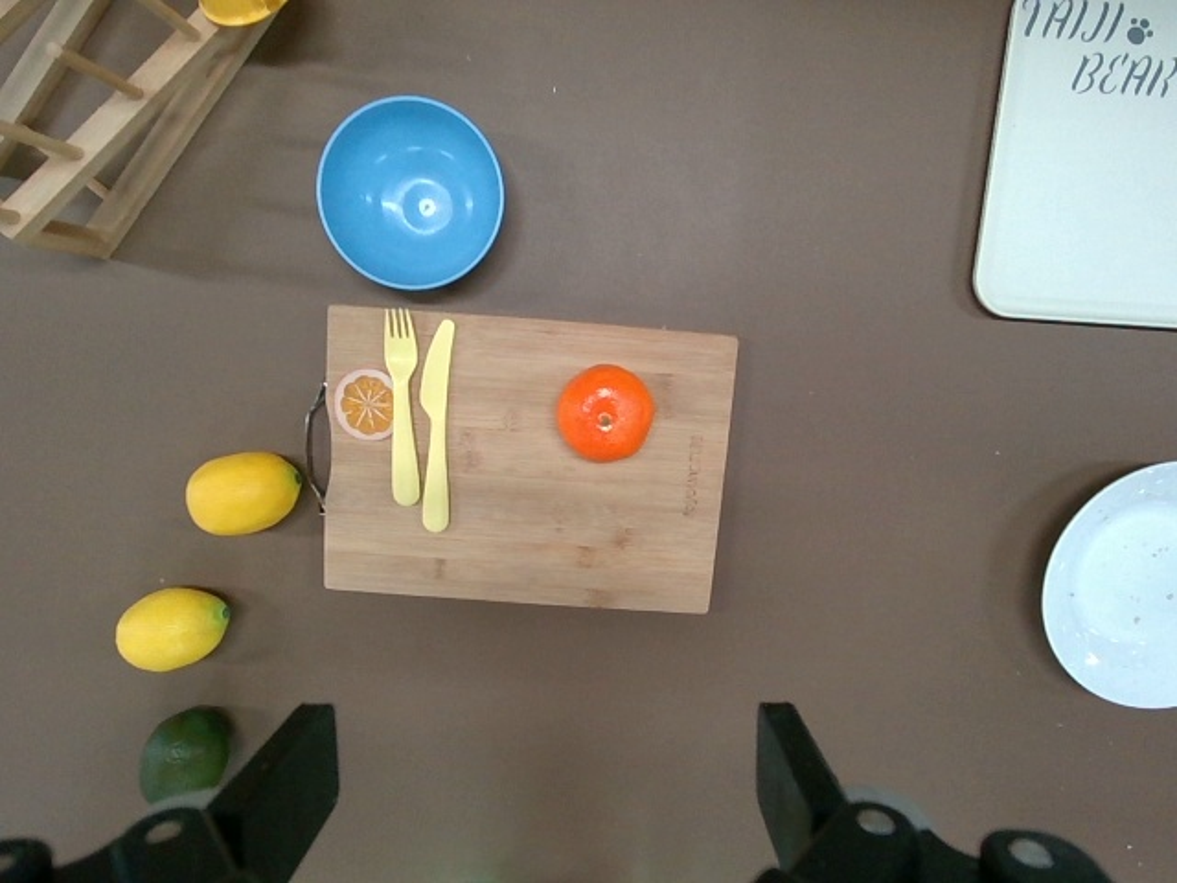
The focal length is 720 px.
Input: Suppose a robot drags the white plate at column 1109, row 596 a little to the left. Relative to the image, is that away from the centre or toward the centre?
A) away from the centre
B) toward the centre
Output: B) toward the centre
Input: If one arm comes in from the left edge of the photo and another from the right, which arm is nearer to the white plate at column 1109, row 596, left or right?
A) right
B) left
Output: A) right
